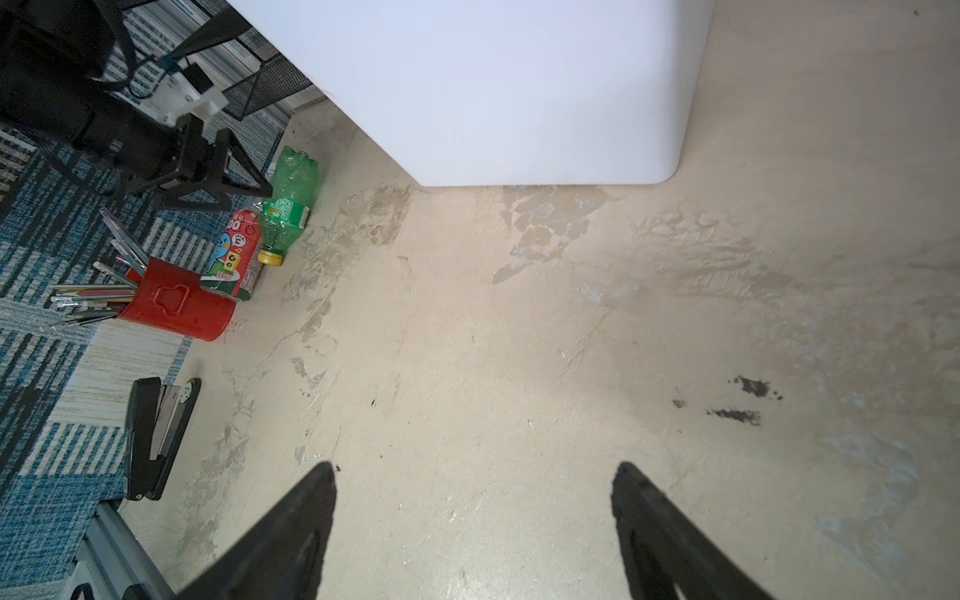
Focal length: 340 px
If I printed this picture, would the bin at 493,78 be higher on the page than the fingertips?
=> yes
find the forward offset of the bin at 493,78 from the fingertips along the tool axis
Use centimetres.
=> 18.7 centimetres
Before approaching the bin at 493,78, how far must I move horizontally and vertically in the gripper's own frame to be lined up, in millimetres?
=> right 10 millimetres, then up 108 millimetres
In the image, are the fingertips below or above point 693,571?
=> above
